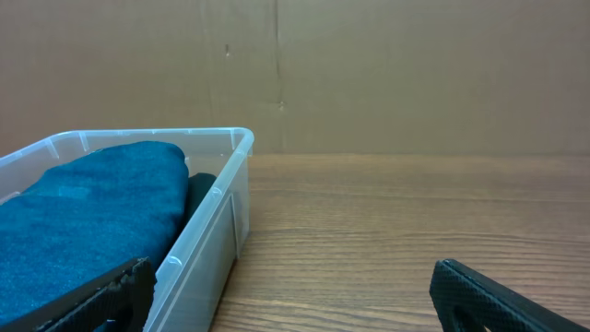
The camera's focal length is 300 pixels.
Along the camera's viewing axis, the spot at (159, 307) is 15.7 cm out.
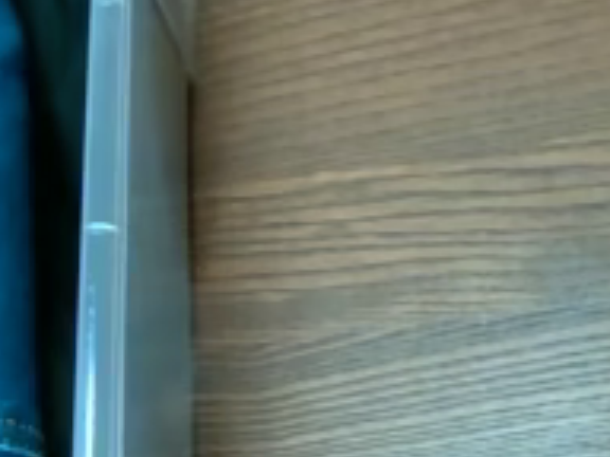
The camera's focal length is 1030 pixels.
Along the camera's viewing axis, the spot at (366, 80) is 45.6 cm out.
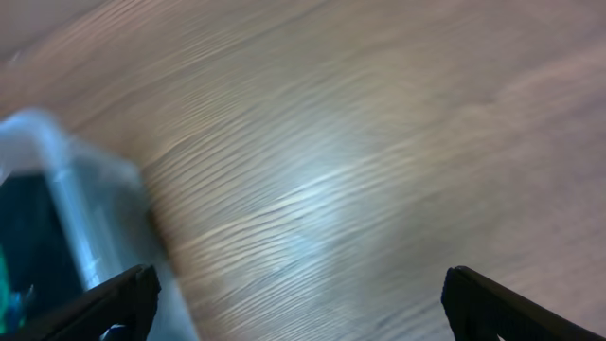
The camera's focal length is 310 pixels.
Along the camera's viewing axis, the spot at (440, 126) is 35.2 cm out.
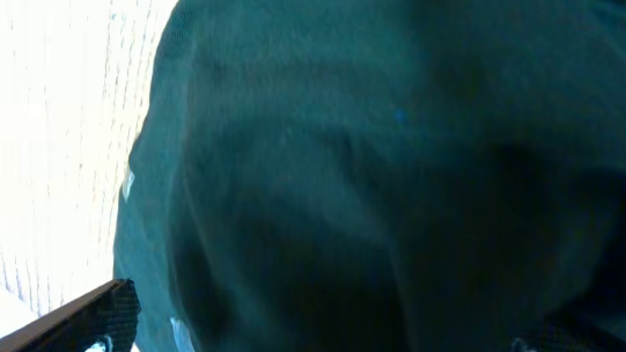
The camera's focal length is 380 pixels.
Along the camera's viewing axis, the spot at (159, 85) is 13.0 cm out.
